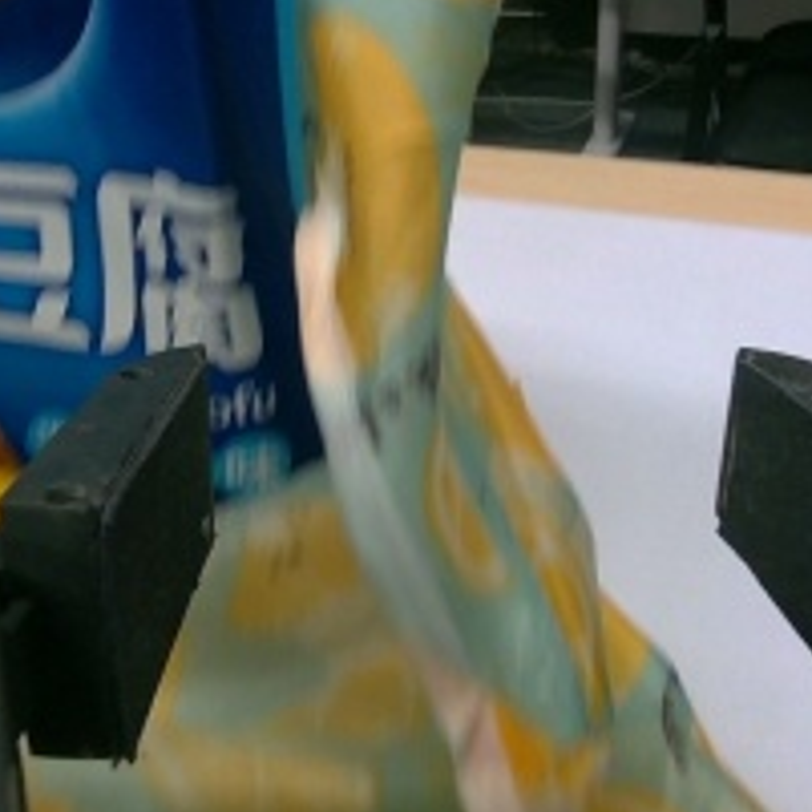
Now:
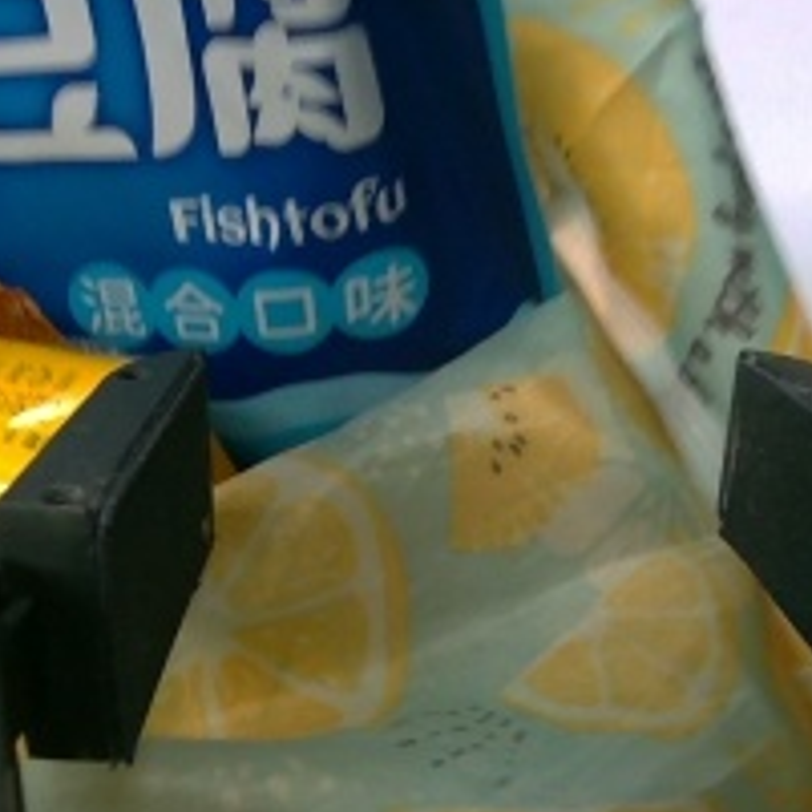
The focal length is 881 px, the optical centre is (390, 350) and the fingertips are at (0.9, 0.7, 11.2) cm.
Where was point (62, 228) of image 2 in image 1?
[29, 387]
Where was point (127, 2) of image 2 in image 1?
[97, 246]
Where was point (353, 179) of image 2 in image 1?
[236, 382]
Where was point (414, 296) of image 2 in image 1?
[279, 466]
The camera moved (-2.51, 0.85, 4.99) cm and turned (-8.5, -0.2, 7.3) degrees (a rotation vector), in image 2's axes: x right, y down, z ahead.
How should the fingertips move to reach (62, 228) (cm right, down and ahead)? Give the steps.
Match in image 1: (29, 387)
Lens distortion: small
With the camera's turn undone = (29, 387) rotated by (8.5, 0.2, -7.3) degrees = (32, 302)
Disparity in y = 302 - 228 = 74 px
Pixels from centre = 302 - 350 = -48 px
Depth = (focal length * move down - pixels from centre * move ahead) / disparity = (881 * 0.85 - (-48) * 4.99) / 74 = (748.85 - (-239.52)) / 74 = 988.37 / 74 = 13.4 cm
Right of the camera = (x - centre x) * depth / focal length = (62 - 390) * 13.4 / 881 = -5.0 cm
Down from the camera = (y - centre y) * depth / focal length = (228 - 350) * 13.4 / 881 = -1.9 cm
Offset = (right, down, depth) - fingertips = (-5.0, -1.9, 13.4) - (0.9, 0.7, 11.2) = (-5.9, -2.6, 2.2) cm
Between the fingers? no
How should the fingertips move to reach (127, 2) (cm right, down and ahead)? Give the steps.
Match in image 1: (97, 246)
Lens distortion: small
With the camera's turn undone = (97, 246) rotated by (8.5, 0.2, -7.3) degrees = (73, 150)
Disparity in y = 150 - 2 = 148 px
Pixels from centre = 150 - 350 = -200 px
Depth = (focal length * move down - pixels from centre * move ahead) / disparity = (881 * 0.85 - (-200) * 4.99) / 148 = (748.85 - (-998)) / 148 = 1746.85 / 148 = 11.8 cm
Right of the camera = (x - centre x) * depth / focal length = (127 - 390) * 11.8 / 881 = -3.5 cm
Down from the camera = (y - centre y) * depth / focal length = (2 - 350) * 11.8 / 881 = -4.7 cm
Offset = (right, down, depth) - fingertips = (-3.5, -4.7, 11.8) - (0.9, 0.7, 11.2) = (-4.4, -5.4, 0.6) cm
Between the fingers? no
